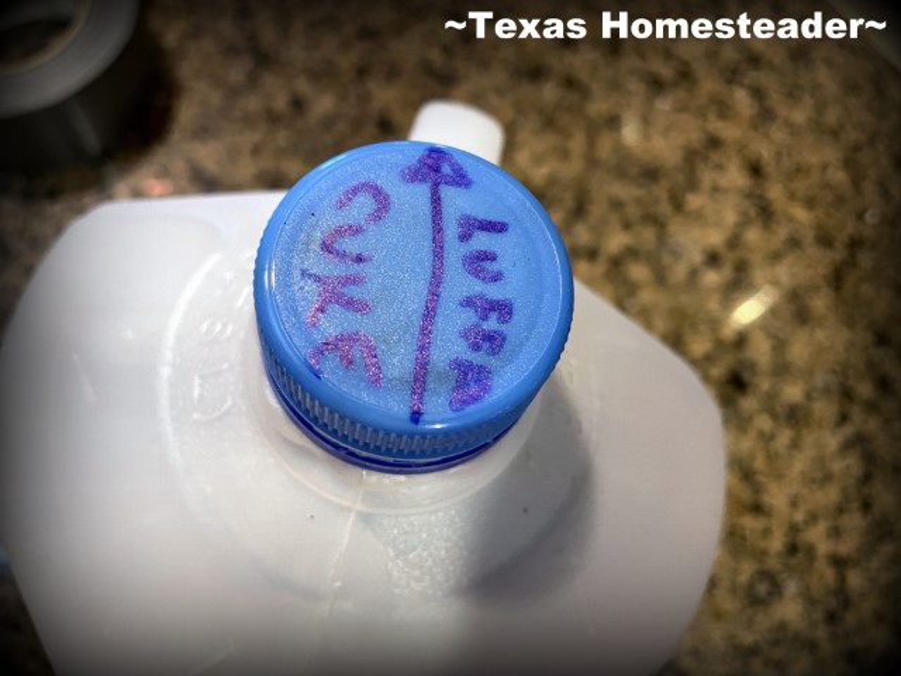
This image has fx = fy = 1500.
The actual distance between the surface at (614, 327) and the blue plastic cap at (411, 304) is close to 75 millimetres.
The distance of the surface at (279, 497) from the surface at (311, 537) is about 8 millimetres.
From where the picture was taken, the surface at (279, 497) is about 223 millimetres away.
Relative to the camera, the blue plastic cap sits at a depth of 189 millimetres.
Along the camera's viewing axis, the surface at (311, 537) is 224 millimetres out.
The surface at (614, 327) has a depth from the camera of 256 millimetres.
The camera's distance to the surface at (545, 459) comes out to 234 millimetres.
